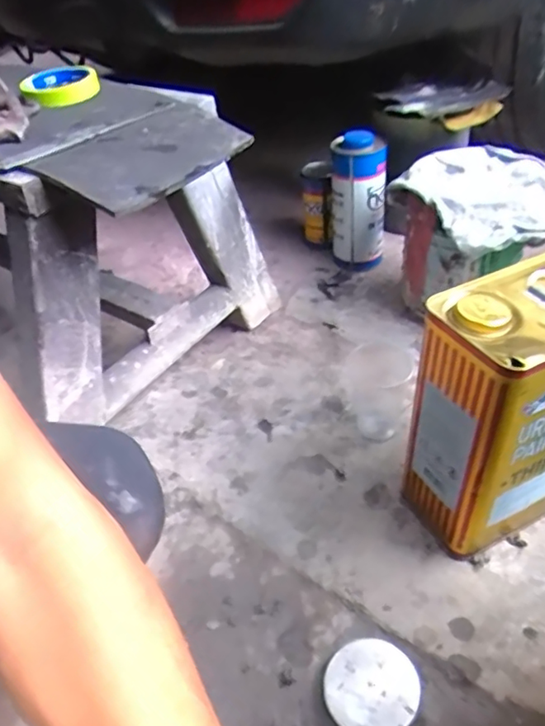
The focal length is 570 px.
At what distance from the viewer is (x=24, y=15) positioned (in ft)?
3.050

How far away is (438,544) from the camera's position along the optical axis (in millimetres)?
575

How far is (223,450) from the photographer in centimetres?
70.3

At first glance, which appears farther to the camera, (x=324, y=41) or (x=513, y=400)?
(x=324, y=41)

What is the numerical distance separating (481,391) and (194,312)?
0.445 m

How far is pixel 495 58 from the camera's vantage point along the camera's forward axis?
1.011 meters

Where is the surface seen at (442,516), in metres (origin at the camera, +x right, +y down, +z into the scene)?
(0.163, 0.148, 0.552)

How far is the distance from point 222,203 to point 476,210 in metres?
0.312

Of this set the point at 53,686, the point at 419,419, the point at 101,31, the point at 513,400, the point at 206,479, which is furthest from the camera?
the point at 101,31

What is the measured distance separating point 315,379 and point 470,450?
330 millimetres

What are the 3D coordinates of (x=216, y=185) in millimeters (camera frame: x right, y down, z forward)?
(-68, -218, 702)

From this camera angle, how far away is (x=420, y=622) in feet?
1.715

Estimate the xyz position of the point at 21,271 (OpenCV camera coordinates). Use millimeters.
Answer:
(-243, -89, 553)

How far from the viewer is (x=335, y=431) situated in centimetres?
70.6

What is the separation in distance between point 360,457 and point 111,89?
53.4 centimetres

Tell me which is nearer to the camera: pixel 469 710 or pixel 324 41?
pixel 469 710

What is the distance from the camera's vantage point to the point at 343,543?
1.939ft

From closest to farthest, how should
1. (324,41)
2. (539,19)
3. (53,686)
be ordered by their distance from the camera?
1. (53,686)
2. (324,41)
3. (539,19)

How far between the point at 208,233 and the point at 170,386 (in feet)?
0.703

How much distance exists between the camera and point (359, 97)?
92.2 centimetres

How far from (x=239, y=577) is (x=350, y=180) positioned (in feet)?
1.944

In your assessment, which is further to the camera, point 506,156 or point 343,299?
point 343,299

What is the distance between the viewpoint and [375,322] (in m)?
0.852
